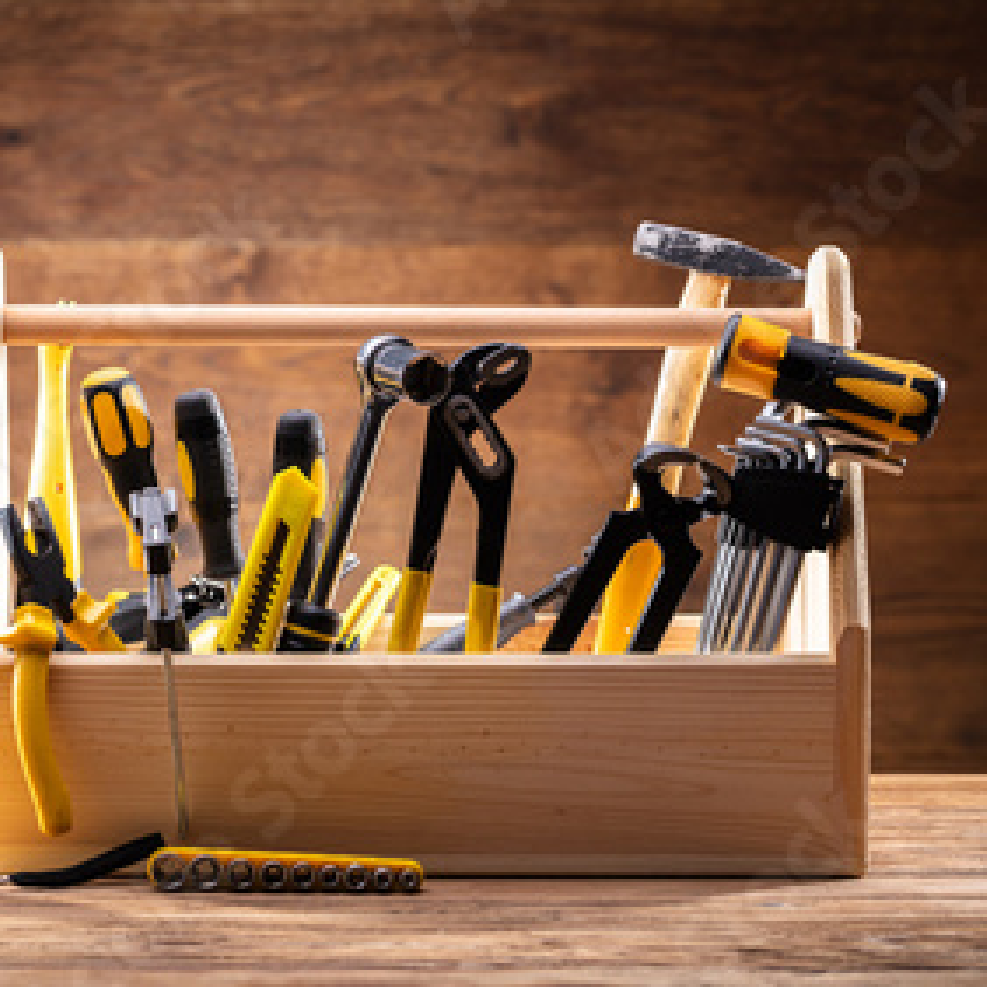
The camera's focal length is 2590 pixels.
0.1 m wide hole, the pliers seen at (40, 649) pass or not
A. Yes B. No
A

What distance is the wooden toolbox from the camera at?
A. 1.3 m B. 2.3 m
A

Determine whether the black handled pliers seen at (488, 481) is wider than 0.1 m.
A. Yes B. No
B

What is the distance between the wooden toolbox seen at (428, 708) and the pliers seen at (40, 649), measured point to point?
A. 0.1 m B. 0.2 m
B

